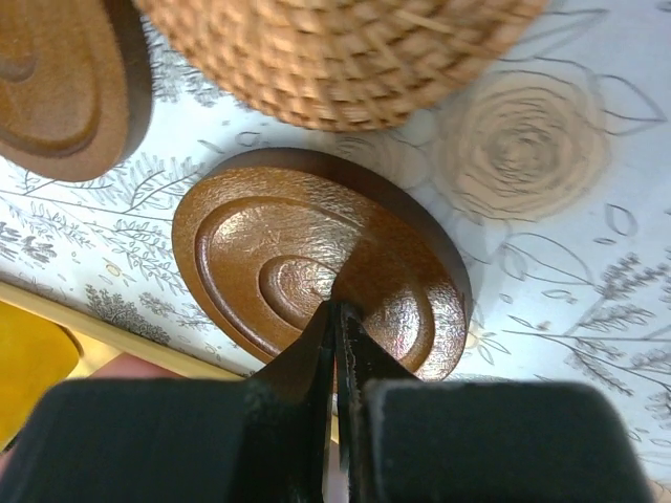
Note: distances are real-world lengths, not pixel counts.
The distance from the point at [141, 320] to the point at [480, 78] is 21.5 centimeters.
The range offset of the point at [98, 349] beyond the point at [283, 102] is 17.5 centimeters.
The distance from the point at [590, 325] to the point at [380, 180] is 7.6 centimeters.
Between the point at [480, 78] and the point at [100, 416], the nearer to the camera turns out to be the point at [100, 416].
The estimated depth of the point at [590, 325] from the camera is 12.1 centimeters.
Along the camera's viewing axis, the point at [141, 320] is 23.1 centimeters out.
Straight-line distance, the point at [283, 102] to the point at [100, 416]: 8.8 centimeters.
